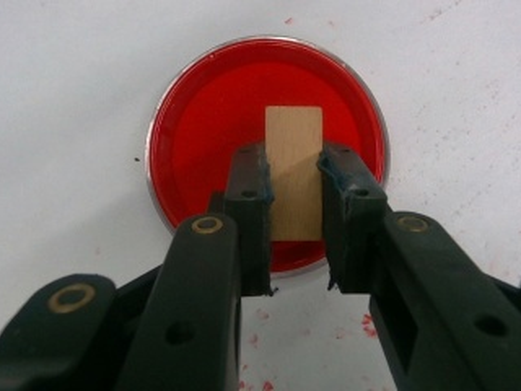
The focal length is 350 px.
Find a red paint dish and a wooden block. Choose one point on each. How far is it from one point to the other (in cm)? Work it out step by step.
Red paint dish: pixel (259, 72), depth ≈ 11.5 cm
Wooden block: pixel (293, 123), depth ≈ 9.7 cm
Gap across the image ≈ 2.3 cm
Depth gap = 11.5 − 9.7 = 1.8 cm
Total distance = √(gap across the image² + depth gap²) = √(2.3² + 1.8²) = 2.9 cm
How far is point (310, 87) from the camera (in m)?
0.11
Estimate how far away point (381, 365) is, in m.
0.12
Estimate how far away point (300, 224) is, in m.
0.10
